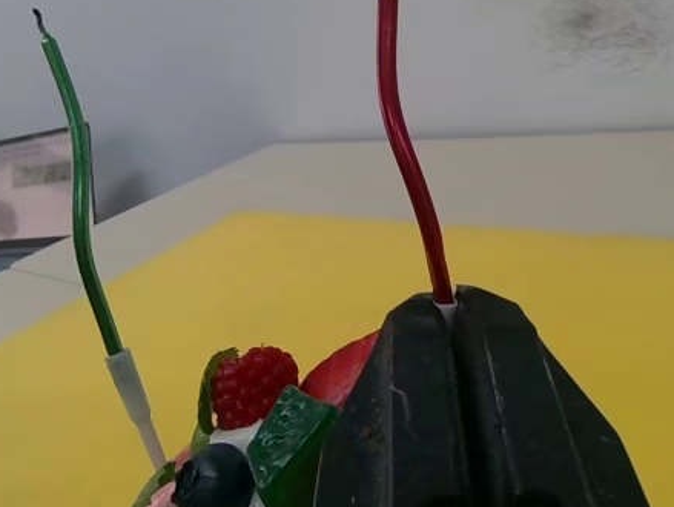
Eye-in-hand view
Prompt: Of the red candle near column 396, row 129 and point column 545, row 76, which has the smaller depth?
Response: red candle near column 396, row 129

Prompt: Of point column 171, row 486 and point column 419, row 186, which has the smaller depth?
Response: point column 419, row 186

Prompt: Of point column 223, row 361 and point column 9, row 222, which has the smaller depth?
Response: point column 223, row 361

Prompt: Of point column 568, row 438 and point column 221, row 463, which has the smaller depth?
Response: point column 568, row 438

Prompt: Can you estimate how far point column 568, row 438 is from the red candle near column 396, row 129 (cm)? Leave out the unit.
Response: 5.1

